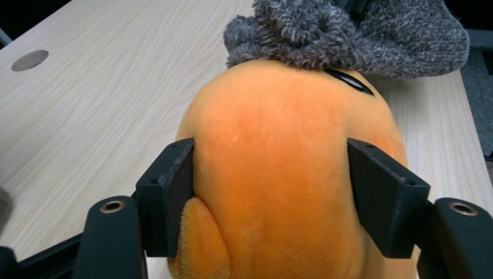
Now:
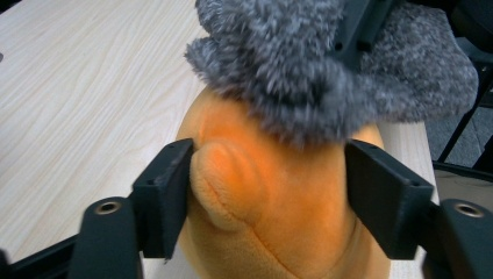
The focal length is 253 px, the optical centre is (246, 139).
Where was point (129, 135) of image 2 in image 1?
[162, 118]
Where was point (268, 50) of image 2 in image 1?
moved
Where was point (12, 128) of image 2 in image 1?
[55, 114]
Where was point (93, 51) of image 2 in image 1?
[127, 45]
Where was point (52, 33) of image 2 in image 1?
[90, 31]
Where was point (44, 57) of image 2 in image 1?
[83, 52]
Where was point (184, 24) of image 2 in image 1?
[212, 17]
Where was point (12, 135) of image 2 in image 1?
[55, 120]
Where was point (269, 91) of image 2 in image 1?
moved
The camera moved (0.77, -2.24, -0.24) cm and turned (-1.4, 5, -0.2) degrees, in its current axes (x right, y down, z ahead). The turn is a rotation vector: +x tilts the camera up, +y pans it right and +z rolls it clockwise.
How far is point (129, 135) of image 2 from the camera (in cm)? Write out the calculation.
Match in image 1: (162, 118)
Lens distortion: small
With the camera's turn undone = (162, 118) rotated by (1.4, -5, 0.2) degrees = (137, 111)
Disparity in y = 111 - 135 = -24 px
Pixels from centre = 111 - 139 = -28 px
Depth = (focal length * move down - pixels from centre * move ahead) / disparity = (253 * (-2.24) - (-28) * (-0.24)) / (-24) = (-566.72 - 6.72) / (-24) = -573.44 / (-24) = 23.9 cm
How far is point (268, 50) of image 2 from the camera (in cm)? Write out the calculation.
Match in image 1: it moved, so can't triangulate
Depth ≈ 9.1 cm
